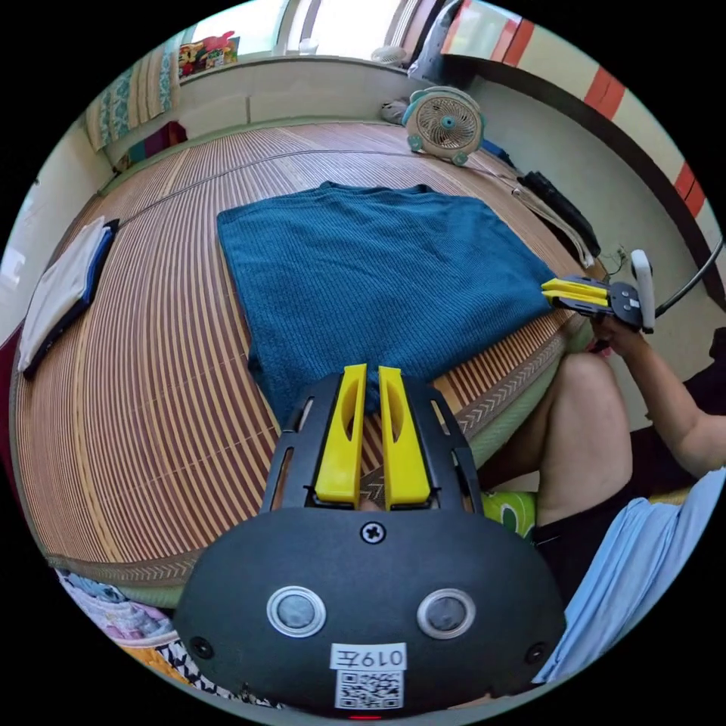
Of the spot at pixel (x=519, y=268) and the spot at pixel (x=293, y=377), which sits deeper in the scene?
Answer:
spot at pixel (x=519, y=268)
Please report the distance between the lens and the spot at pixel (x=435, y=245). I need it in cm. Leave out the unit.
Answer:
36.9
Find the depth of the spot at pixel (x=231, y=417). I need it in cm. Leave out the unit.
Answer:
22.3
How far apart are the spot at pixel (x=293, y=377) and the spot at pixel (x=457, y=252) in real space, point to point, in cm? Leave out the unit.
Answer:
40.6
